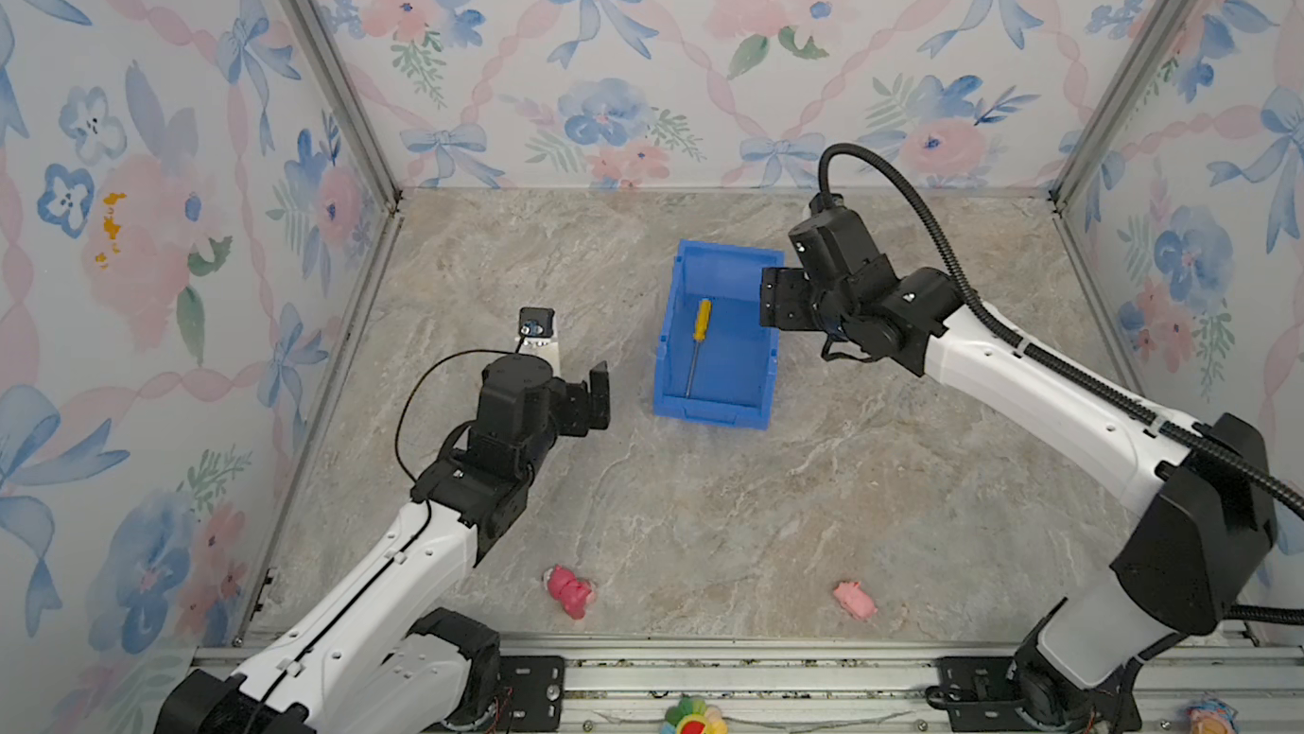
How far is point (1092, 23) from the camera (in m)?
1.010
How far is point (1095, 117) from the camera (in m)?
1.121
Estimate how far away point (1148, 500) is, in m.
0.439
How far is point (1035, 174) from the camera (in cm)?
123.8
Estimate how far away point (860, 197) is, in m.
1.226
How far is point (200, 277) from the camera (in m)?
0.776
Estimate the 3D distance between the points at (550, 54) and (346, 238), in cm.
45.1
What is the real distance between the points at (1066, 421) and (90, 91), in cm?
83.9
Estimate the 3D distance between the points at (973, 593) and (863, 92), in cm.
71.7
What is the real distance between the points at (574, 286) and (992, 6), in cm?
73.3
